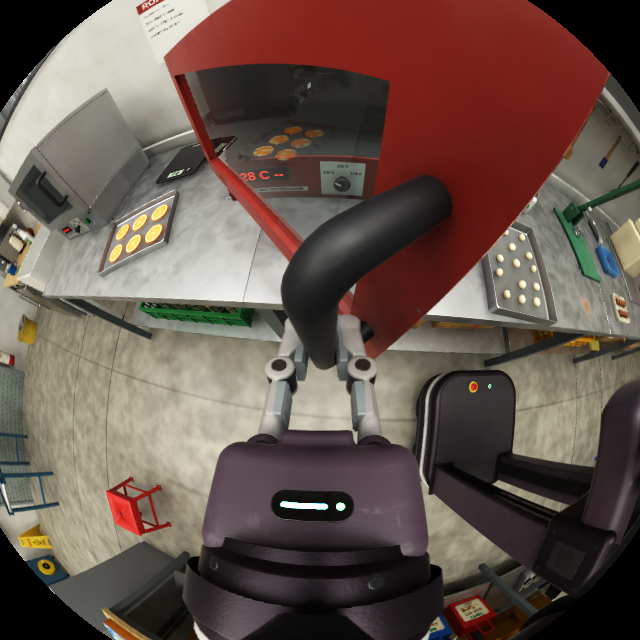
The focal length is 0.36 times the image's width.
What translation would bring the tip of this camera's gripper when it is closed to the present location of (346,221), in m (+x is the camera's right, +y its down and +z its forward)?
(0.004, -0.028, -0.080)

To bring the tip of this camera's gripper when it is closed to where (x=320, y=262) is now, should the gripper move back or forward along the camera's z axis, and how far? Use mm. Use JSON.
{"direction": "back", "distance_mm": 79}

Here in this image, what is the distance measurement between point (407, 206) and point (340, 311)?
16.1cm

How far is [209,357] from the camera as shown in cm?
118.2

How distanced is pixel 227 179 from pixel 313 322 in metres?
0.327

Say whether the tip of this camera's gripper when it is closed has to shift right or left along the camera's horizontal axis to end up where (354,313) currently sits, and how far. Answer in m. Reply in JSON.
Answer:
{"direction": "right", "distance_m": 0.025}

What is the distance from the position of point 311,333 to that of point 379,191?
51mm

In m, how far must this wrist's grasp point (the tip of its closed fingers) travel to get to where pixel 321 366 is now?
0.018

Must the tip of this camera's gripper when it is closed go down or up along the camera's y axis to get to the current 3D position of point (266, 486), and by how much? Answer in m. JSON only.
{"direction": "down", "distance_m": 0.030}

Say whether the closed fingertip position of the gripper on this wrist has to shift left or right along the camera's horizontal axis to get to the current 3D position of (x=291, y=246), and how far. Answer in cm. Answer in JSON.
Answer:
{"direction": "left", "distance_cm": 3.0}

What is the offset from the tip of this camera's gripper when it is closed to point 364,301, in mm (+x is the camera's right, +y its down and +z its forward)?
(26, -21, 19)

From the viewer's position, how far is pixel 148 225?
461mm

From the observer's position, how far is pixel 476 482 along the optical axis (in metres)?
0.477

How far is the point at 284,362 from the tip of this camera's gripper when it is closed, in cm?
3.1

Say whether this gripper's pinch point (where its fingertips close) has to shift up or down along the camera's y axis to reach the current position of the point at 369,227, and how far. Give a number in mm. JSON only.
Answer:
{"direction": "up", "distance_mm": 27}

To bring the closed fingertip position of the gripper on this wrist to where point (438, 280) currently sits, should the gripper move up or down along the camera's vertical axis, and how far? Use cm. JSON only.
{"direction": "up", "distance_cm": 2.3}

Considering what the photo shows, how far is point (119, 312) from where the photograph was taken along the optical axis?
1.319m

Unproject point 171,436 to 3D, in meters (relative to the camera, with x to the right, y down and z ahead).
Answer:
(-0.874, 0.686, 1.035)

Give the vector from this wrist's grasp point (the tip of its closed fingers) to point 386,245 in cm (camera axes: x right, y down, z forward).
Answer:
(1.2, -2.5, -7.8)

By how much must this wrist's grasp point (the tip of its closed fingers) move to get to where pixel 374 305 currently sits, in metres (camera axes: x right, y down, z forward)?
(0.030, -0.018, 0.009)
